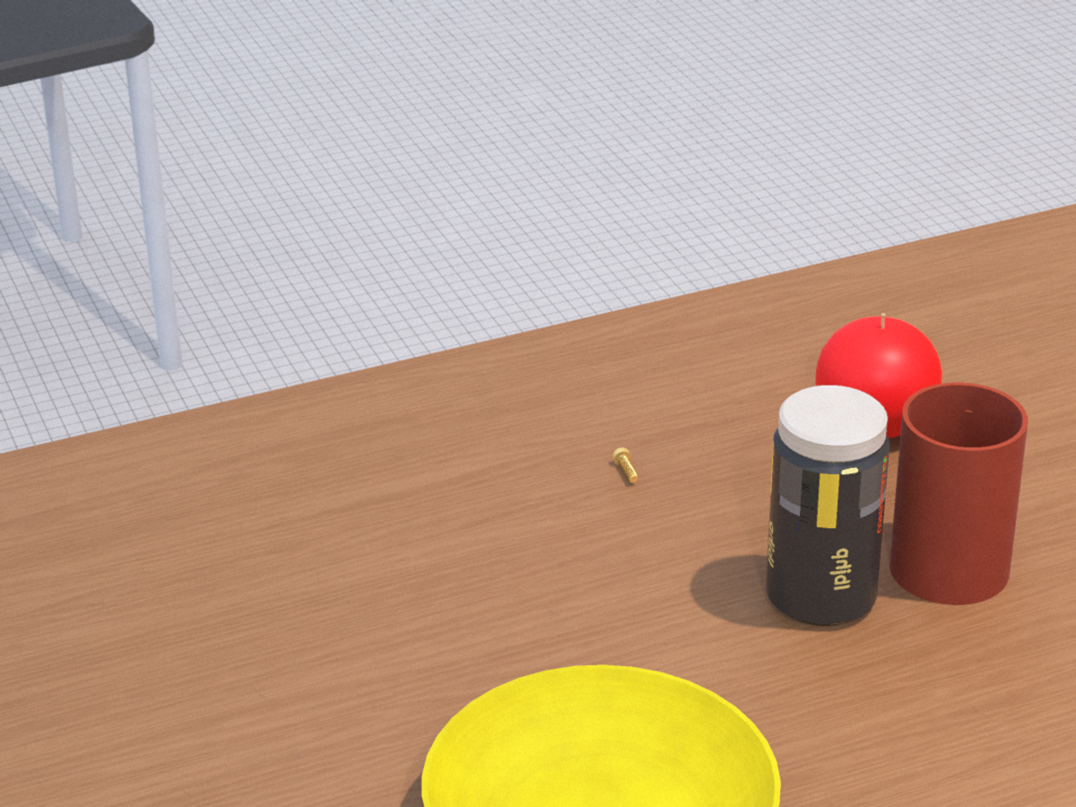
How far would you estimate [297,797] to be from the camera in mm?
1285

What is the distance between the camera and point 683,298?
5.659 feet

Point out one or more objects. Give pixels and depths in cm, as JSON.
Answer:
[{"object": "jar", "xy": [827, 505], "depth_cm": 134.9}, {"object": "mug", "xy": [957, 492], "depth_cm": 137.5}]

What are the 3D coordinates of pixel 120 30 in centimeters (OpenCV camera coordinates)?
(-48.3, -43.2, 274.5)

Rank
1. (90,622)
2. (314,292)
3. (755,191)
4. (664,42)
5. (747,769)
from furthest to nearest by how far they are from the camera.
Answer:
(664,42) > (755,191) > (314,292) > (90,622) > (747,769)

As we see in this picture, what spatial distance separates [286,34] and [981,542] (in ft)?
8.609

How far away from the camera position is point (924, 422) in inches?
56.09

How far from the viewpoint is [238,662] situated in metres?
1.382

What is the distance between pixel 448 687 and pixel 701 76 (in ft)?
8.011

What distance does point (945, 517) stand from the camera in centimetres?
138.6

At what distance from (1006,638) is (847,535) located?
0.119 metres

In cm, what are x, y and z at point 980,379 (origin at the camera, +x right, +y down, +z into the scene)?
(30.3, -1.6, 162.8)

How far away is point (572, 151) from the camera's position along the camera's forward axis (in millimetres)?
3482

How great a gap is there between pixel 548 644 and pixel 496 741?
0.112 m

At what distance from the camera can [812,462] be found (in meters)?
1.341

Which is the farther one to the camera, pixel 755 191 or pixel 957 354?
pixel 755 191

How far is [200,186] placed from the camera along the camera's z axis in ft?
11.159

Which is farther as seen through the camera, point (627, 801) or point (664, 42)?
point (664, 42)
